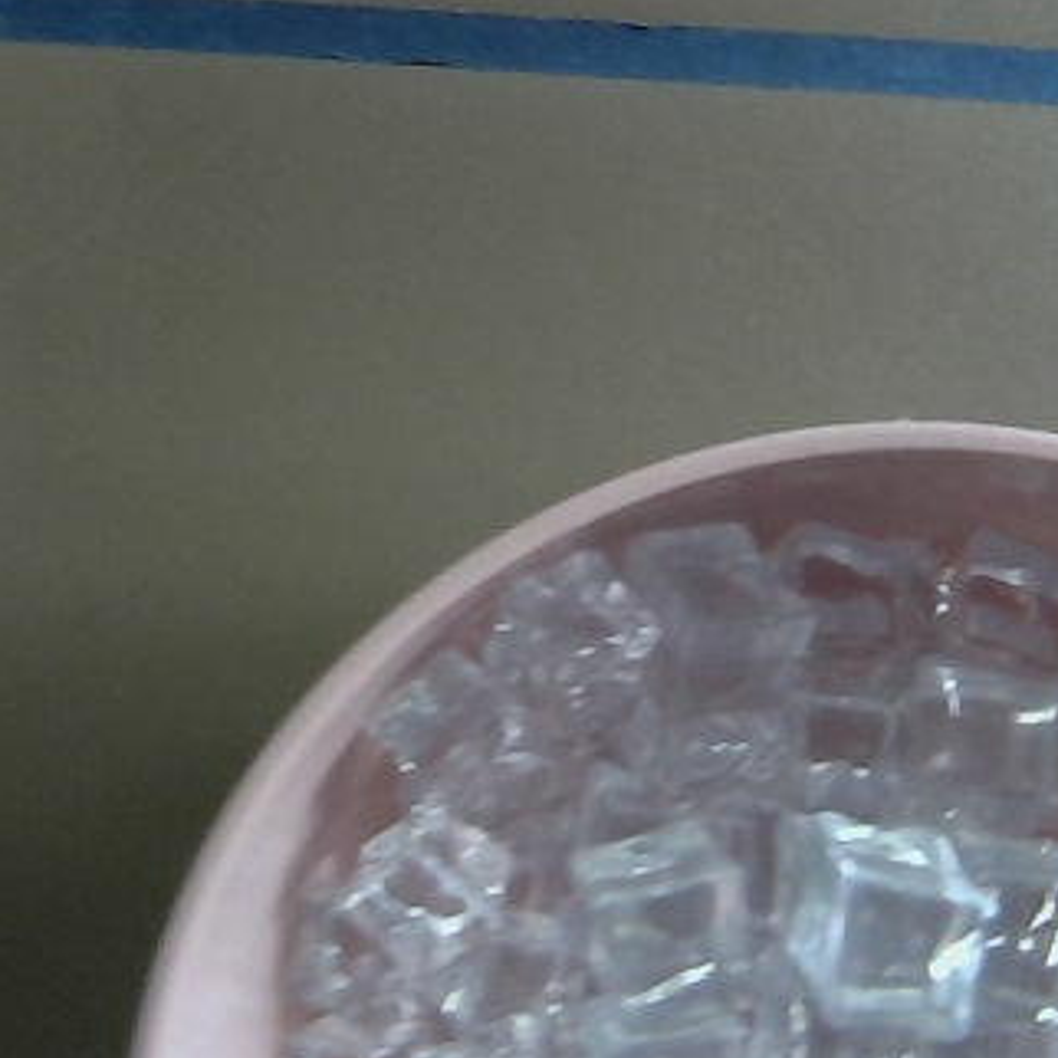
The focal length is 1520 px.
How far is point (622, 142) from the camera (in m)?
0.283
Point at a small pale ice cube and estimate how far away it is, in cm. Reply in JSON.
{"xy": [862, 895], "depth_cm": 23.7}
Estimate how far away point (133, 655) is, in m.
0.288
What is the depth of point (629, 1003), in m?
0.239
